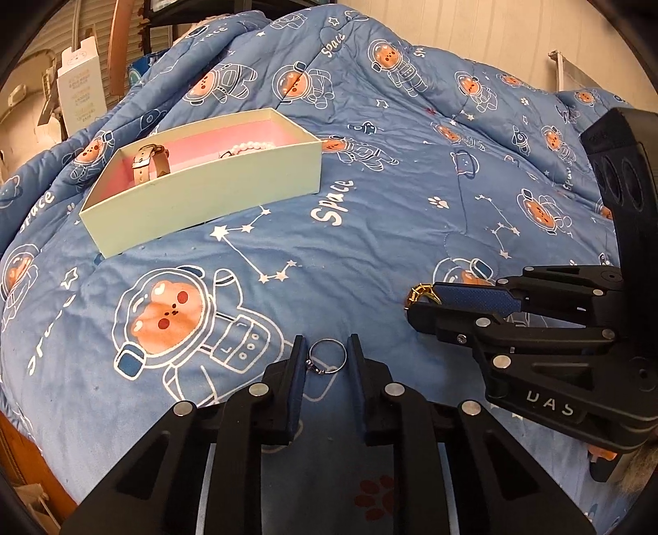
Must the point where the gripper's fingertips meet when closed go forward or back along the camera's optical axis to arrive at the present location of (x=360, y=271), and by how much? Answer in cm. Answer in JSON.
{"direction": "forward", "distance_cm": 2.6}

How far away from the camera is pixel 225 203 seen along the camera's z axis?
176 millimetres

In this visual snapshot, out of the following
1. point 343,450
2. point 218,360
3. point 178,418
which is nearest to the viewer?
point 178,418

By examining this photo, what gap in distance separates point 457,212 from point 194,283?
0.771ft

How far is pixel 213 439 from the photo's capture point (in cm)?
6.3

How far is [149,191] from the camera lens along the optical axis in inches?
5.29

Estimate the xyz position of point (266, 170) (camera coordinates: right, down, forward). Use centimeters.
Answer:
(-4.6, -8.0, 17.3)

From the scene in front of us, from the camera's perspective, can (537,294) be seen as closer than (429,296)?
Yes

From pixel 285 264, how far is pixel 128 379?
0.379 feet

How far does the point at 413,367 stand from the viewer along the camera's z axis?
117 mm

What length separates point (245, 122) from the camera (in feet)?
0.836

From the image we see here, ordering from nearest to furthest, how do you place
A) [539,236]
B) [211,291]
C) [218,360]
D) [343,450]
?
[343,450] < [218,360] < [211,291] < [539,236]

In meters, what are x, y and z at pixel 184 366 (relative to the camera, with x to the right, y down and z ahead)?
(-0.070, 0.043, 0.103)

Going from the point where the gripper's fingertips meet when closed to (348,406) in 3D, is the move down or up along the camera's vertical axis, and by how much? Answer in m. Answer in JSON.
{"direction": "down", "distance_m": 0.022}

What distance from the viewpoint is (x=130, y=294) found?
12.5cm

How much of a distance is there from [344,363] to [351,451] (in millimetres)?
42

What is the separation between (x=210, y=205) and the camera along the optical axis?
0.170 meters

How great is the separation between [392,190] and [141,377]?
0.244 metres

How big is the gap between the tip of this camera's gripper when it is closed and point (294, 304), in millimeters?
28

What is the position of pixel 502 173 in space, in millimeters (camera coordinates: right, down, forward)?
(251, -149, 277)

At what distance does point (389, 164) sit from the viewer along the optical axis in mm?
263

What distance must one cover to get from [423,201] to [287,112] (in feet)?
0.855

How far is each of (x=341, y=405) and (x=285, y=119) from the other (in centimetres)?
25.6

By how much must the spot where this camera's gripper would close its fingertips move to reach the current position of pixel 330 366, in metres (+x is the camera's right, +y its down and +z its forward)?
(0.001, 0.007, -0.016)

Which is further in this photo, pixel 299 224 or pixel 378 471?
pixel 299 224

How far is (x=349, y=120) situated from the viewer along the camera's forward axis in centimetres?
35.6

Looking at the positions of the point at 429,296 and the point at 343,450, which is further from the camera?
the point at 429,296
